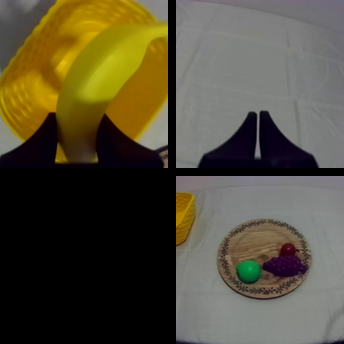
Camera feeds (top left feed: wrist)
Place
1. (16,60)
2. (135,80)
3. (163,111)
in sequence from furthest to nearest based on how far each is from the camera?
(163,111) → (135,80) → (16,60)

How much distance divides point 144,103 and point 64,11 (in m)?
0.176

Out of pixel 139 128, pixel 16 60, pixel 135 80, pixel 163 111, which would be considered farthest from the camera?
pixel 163 111

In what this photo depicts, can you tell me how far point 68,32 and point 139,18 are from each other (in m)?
0.123

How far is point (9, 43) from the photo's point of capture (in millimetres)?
295

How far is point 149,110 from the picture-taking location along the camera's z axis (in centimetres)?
22.8

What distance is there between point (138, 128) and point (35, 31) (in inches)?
7.21

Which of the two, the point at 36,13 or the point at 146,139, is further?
the point at 146,139

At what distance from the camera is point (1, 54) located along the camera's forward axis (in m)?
0.295

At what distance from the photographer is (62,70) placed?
11.88 inches

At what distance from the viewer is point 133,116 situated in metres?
0.246

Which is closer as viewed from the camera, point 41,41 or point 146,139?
point 41,41

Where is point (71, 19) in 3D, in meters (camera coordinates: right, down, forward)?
(-0.020, -0.108, 0.276)

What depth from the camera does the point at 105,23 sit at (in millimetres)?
293

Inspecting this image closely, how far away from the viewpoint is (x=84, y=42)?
29.9 cm

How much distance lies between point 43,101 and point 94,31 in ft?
0.511

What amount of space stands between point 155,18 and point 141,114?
211 millimetres

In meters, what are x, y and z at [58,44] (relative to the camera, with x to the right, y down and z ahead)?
(-0.043, -0.067, 0.287)

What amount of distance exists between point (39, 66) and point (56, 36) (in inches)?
2.30

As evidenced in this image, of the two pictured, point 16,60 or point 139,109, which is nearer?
point 16,60

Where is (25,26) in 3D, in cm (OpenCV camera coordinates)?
(-10.7, -10.6, 29.4)

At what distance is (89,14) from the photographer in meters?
0.279
